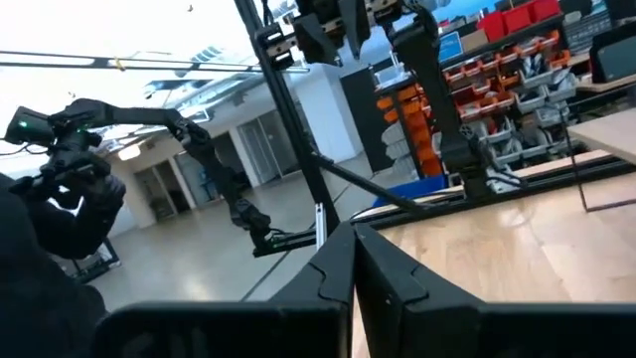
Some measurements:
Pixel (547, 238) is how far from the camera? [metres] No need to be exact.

0.50m

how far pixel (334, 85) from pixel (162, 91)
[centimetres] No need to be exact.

266cm

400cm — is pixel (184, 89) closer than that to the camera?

no

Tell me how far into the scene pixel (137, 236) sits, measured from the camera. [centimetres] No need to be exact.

512cm

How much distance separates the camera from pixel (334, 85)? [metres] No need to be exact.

5.12m

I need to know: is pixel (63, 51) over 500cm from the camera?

no

